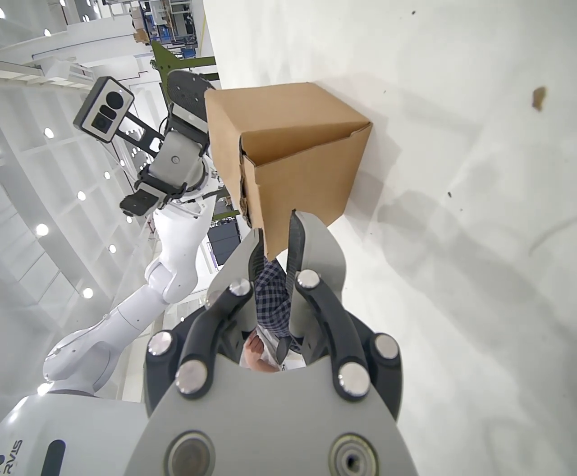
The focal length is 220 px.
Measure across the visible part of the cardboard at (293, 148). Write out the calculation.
Physical size ≈ 10.7 cm
Edge pixels: (257, 87), (336, 219)
Apparent size = √((336 - 257)² + (219 - 87)²) = 154 px
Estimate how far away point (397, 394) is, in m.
0.056
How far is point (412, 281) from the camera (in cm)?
12.1
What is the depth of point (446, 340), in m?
0.107
